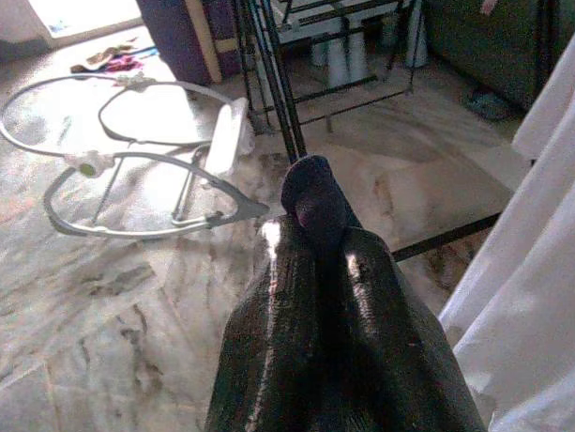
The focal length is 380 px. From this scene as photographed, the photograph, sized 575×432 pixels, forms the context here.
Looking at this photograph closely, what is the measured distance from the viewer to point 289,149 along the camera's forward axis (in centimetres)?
70.5

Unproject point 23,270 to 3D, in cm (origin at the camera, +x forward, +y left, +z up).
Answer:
(100.5, 69.2, -14.4)

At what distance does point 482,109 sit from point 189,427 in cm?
117.7

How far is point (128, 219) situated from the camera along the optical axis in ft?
3.560

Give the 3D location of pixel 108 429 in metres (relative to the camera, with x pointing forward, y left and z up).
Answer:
(0.710, 0.335, -0.400)

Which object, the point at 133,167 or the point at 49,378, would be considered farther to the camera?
the point at 133,167

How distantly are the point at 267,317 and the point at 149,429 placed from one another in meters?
0.786

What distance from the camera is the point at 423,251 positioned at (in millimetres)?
877

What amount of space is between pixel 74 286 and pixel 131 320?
0.206 m

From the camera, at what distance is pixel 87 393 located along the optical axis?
762 millimetres

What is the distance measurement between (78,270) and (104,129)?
0.489 meters

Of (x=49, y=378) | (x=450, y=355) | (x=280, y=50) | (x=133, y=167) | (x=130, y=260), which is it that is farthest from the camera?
(x=133, y=167)

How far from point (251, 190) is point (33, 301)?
614 millimetres

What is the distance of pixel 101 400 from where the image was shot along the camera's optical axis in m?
0.749

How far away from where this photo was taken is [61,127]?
1.478 m

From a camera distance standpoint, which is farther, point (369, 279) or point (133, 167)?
point (133, 167)

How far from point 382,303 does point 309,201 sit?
2.7cm

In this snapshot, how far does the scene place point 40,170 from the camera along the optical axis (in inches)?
51.15

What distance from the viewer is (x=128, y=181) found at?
1194 millimetres

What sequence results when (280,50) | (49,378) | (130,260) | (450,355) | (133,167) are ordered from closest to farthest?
(450,355)
(280,50)
(49,378)
(130,260)
(133,167)

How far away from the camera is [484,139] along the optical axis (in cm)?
111.5

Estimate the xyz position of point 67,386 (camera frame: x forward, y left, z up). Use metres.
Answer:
(0.778, 0.450, -0.348)

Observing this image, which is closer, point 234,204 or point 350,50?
point 234,204
